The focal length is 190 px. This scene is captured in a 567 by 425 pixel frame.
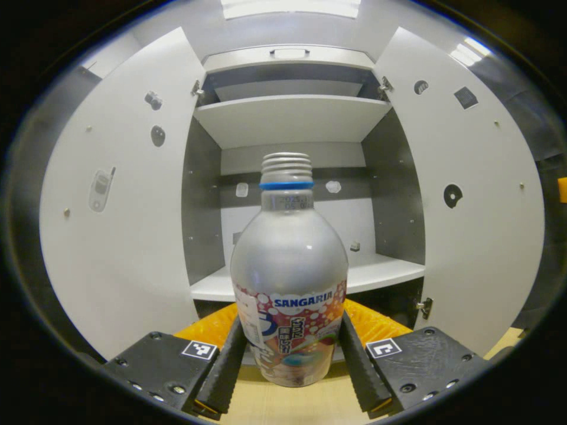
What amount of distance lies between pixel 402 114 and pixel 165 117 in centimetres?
45.0

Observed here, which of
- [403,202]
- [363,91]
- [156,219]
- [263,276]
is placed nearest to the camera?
[263,276]

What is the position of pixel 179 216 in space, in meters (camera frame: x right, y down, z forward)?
(-0.175, 0.007, 0.283)

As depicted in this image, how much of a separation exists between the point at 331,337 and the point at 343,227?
0.48 m

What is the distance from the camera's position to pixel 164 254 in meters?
0.23

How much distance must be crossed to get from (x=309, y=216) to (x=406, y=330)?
0.314 feet

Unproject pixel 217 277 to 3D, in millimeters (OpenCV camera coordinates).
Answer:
(-151, 166, 386)

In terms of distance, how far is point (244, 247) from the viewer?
83 mm

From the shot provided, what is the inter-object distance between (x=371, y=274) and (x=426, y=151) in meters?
0.29

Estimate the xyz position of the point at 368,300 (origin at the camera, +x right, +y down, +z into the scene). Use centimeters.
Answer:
(24.5, 29.2, 45.3)

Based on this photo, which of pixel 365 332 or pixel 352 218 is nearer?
pixel 365 332

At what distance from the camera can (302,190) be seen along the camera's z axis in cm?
8.7

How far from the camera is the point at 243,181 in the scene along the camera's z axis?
0.55 metres

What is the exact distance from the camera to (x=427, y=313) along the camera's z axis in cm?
22.2

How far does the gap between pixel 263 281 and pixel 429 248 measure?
334 millimetres

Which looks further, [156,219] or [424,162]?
[424,162]

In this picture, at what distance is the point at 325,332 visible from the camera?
7.8 cm

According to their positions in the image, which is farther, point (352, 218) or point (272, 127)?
point (352, 218)

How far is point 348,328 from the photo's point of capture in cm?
8.6

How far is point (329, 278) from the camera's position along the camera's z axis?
0.245ft

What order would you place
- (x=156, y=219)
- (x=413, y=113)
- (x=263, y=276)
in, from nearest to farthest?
(x=263, y=276) < (x=156, y=219) < (x=413, y=113)

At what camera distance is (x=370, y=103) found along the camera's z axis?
0.34 m

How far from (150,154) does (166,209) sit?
97mm
